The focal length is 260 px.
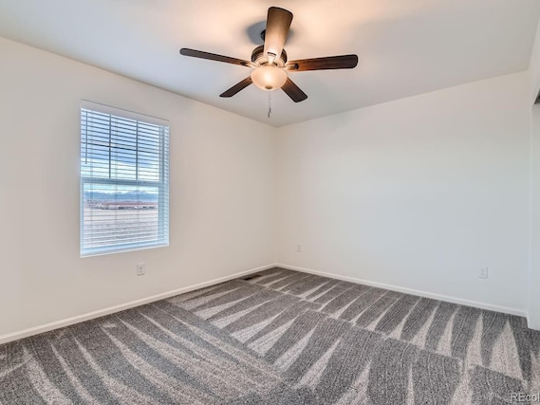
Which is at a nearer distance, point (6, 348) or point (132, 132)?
point (6, 348)

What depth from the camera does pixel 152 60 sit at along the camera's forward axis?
8.03ft

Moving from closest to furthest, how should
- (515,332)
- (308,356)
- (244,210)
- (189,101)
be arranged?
(308,356), (515,332), (189,101), (244,210)

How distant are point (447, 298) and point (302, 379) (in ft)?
7.34

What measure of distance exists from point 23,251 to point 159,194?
130 centimetres

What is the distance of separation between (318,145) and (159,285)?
9.65 ft

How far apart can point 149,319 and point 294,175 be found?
2895mm

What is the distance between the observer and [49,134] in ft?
7.62

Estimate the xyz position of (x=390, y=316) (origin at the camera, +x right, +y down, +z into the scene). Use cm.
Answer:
(121, 114, 267)

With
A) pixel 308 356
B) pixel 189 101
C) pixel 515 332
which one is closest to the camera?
pixel 308 356

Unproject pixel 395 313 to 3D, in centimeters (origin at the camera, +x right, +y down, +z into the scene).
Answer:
(129, 114, 273)

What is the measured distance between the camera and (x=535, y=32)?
6.62 feet

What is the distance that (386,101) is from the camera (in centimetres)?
339

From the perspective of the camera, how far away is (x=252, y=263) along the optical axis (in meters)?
4.24

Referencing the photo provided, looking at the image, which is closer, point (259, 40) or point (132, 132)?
point (259, 40)

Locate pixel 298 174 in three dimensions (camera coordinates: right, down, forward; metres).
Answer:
(0.46, -0.47, 4.36)

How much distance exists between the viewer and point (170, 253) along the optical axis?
3.18m

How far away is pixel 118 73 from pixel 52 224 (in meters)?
1.62

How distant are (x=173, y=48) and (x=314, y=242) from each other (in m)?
3.12

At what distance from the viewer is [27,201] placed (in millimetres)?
2213

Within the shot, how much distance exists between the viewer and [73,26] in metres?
1.97

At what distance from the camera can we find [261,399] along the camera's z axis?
1550mm
